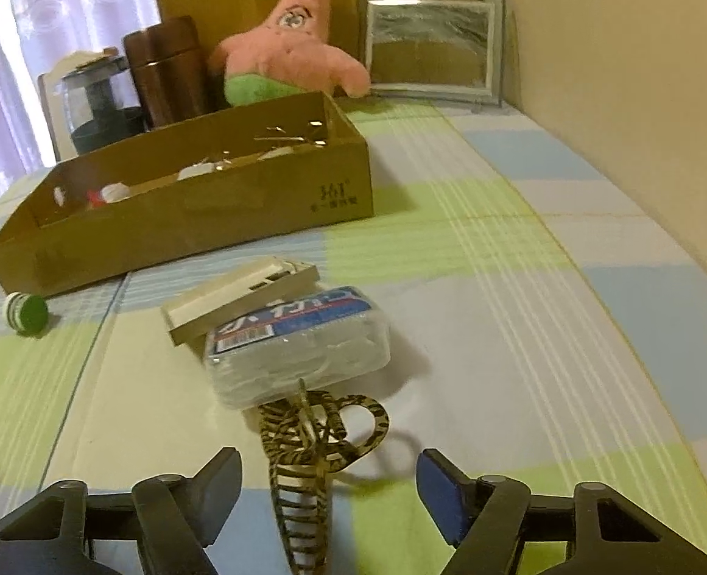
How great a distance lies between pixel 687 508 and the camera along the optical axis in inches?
5.80

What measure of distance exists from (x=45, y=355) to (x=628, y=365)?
38.3cm

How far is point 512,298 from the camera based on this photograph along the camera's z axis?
27.4 centimetres

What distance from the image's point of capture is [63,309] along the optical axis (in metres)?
0.321

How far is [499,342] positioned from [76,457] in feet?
0.799

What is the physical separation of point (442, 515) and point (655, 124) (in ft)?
1.258

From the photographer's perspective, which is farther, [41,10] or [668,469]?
[41,10]

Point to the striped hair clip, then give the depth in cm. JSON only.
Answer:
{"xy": [309, 476], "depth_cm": 15.6}

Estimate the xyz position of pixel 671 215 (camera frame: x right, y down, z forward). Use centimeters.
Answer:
(27.3, -7.1, 32.2)

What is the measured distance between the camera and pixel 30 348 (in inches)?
11.27

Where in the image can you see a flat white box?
[242,293]

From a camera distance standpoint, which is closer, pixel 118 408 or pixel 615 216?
pixel 118 408

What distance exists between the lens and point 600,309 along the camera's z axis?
0.257m

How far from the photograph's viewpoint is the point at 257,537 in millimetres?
166

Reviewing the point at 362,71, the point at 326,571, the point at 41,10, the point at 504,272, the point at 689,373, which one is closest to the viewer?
the point at 326,571

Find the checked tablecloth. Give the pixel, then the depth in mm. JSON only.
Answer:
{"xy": [543, 317], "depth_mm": 257}

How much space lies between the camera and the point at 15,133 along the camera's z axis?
131.4 cm

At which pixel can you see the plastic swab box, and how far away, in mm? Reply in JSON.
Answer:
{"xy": [296, 342], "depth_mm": 199}

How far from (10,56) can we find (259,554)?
181.9cm

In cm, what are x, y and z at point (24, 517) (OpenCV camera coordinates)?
(-6.2, 4.1, 6.1)

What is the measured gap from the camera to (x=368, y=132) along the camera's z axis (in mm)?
540
